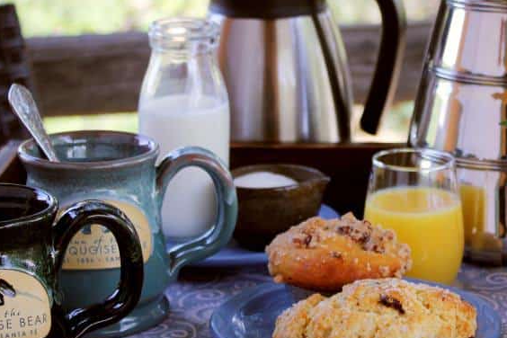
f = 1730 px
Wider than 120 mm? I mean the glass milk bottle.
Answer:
no
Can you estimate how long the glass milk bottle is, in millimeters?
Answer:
about 148 mm
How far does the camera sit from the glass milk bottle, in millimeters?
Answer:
about 1176 mm
